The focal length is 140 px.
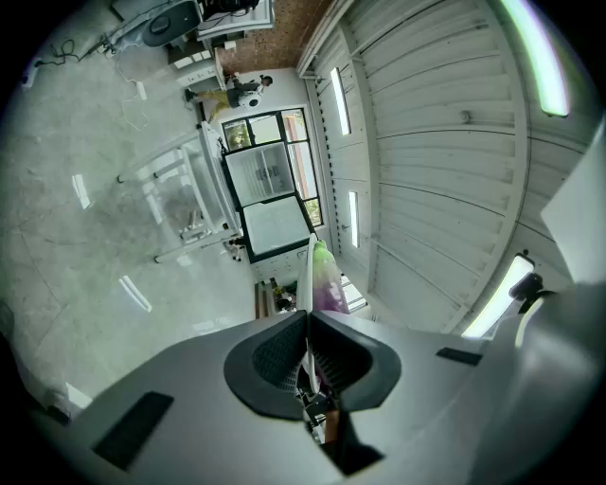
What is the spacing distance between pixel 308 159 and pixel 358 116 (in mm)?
2006

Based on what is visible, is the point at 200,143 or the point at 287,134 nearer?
the point at 200,143

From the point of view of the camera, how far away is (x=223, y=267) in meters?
2.20

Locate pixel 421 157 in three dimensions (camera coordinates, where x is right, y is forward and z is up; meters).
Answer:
(1.475, 1.349, 1.048)

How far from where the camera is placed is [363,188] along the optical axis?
274.5cm

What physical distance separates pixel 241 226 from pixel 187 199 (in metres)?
1.38

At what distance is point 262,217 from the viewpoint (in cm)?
96.4

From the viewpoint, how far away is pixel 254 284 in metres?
3.67

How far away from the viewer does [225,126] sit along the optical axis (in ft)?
9.44

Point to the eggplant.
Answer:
(329, 284)

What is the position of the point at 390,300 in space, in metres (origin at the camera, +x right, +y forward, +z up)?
(1.957, 2.837, -1.372)

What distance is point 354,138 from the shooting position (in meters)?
2.39

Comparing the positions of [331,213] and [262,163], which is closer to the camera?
[262,163]

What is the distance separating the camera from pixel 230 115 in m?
2.65

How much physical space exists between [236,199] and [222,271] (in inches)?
64.09

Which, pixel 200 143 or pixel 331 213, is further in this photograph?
pixel 331 213

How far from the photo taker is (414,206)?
1741mm

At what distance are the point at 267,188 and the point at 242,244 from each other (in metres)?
1.99
